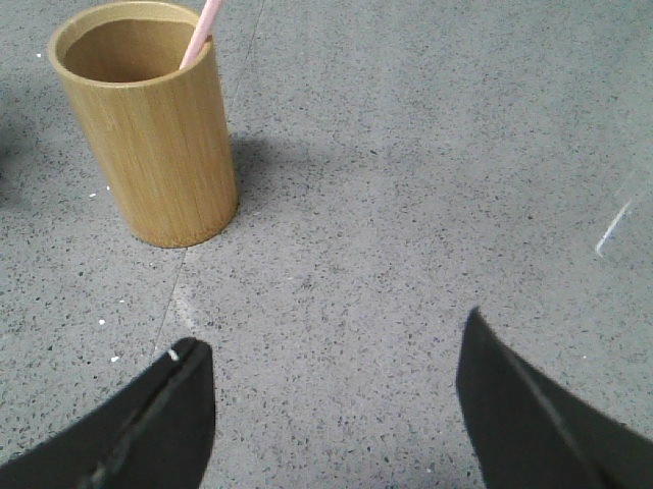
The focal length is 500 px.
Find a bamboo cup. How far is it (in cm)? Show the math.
Location: (150, 116)
Edges: (92, 149), (219, 91)
Span in pixels = √((219 − 92)² + (149 − 91)²) = 140 px
Actual span ≈ 7.7 cm
Distance from the camera = focal length × actual span ÷ span in pixels = 500 × 7.7 ÷ 140 = 27.5 cm
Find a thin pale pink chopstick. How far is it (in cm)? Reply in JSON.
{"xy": [194, 48], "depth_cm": 26.1}
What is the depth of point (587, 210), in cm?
36.8
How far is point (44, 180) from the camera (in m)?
0.377
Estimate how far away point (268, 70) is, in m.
0.467
